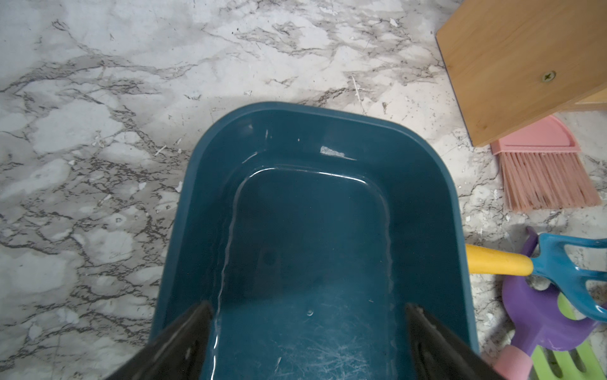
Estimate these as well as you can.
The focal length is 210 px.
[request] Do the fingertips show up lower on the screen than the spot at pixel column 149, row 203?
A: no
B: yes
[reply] B
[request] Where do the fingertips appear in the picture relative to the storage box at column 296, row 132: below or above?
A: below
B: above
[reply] A
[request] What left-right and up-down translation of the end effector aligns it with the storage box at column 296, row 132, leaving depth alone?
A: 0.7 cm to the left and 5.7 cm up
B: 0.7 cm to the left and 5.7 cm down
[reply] A
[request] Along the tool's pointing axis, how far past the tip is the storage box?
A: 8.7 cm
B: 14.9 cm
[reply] A
